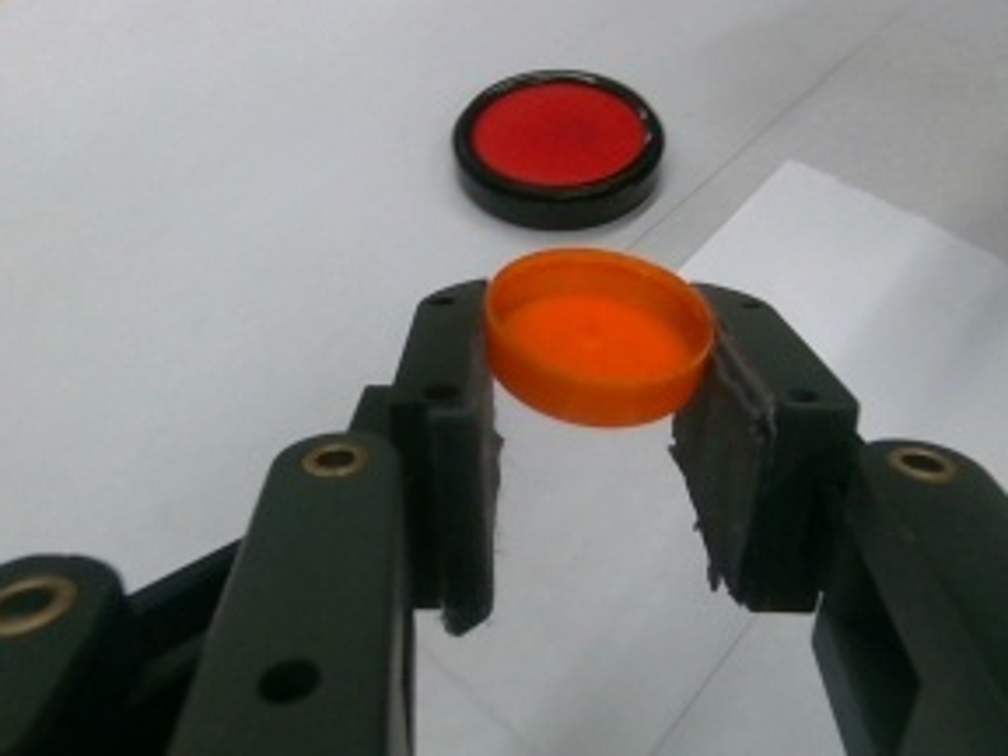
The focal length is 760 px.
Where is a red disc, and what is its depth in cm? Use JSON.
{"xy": [558, 131], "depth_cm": 24.7}
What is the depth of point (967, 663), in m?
0.05
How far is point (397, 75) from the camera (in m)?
0.29
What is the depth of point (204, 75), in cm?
28.9
